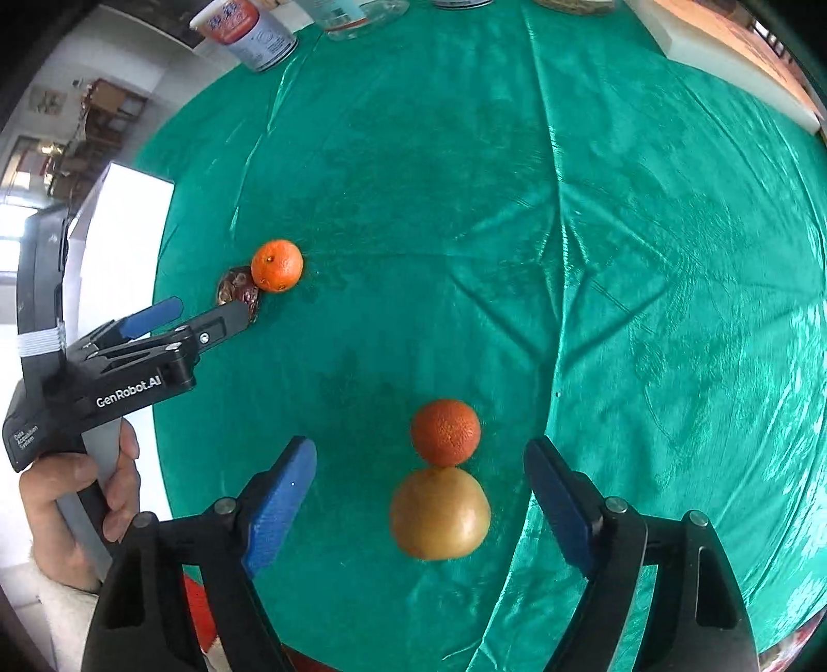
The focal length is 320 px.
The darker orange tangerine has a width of 31 millimetres.
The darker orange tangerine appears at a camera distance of 133 millimetres.
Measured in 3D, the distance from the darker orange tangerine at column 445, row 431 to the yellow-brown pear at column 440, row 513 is 35 millimetres.
